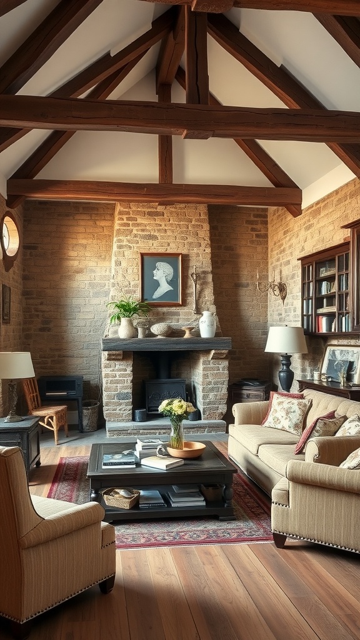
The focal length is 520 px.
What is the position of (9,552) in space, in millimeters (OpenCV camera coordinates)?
(-809, 1103, 2494)

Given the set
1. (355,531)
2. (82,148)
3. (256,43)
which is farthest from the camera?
(82,148)

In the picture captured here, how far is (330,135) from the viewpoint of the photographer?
4801mm

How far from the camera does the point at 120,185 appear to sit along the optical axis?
23.6 ft

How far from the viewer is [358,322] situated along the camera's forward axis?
554cm

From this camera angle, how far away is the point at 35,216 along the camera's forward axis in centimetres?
820

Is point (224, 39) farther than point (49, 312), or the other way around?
point (49, 312)

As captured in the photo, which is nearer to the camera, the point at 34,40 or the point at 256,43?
the point at 34,40

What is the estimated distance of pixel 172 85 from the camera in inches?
287

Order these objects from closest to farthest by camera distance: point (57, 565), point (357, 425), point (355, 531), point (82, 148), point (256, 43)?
point (57, 565), point (355, 531), point (357, 425), point (256, 43), point (82, 148)

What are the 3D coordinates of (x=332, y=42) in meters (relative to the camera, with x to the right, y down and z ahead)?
(1.42, -2.59, 4.89)

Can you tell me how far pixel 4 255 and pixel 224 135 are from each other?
3.41 m

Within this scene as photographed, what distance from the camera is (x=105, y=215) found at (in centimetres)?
838

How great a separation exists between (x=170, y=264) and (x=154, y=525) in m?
4.57

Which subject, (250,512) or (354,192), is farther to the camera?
(354,192)

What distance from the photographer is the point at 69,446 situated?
6750 mm

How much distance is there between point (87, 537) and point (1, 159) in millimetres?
4733

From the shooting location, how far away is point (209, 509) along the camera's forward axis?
4.11 metres

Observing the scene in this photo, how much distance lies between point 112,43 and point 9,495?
5019mm

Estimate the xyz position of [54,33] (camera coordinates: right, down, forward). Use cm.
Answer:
(-108, -245, 449)

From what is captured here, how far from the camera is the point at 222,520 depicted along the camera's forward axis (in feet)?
13.4

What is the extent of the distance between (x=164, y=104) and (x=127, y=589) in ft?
12.2

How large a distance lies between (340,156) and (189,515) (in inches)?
157
